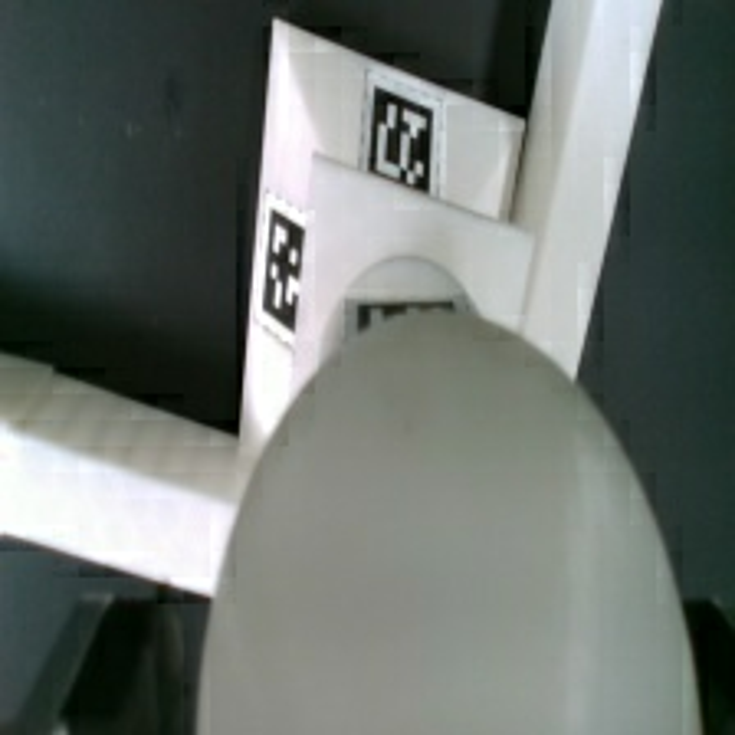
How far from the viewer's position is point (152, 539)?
17.0cm

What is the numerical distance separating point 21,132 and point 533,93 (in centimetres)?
17.4

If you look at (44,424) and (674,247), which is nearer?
(44,424)

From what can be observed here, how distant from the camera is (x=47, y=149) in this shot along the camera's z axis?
0.174 metres

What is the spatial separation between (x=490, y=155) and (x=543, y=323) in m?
0.036

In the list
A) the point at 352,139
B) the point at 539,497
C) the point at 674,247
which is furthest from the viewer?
the point at 674,247

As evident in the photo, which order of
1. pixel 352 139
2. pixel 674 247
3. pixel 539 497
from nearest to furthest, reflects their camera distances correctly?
pixel 539 497, pixel 352 139, pixel 674 247

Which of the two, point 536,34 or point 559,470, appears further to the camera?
point 536,34

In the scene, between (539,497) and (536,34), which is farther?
(536,34)

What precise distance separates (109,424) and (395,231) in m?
0.114

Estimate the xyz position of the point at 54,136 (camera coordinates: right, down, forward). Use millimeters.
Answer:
(-106, -42, 173)

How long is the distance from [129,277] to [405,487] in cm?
15.0

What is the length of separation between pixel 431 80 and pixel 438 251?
0.067 meters

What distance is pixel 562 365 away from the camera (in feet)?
0.565

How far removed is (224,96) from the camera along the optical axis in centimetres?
17.6

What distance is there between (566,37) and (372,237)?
0.077 m

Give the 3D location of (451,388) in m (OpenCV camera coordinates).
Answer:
(0.011, 0.002, 0.070)

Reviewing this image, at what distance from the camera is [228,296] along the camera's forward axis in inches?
7.41

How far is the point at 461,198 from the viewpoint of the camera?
0.561 ft

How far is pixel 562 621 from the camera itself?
0.204 feet

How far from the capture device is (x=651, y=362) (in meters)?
0.210

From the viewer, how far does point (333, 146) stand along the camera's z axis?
163mm

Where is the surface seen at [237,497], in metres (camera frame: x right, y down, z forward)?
(-0.046, 0.026, 0.175)
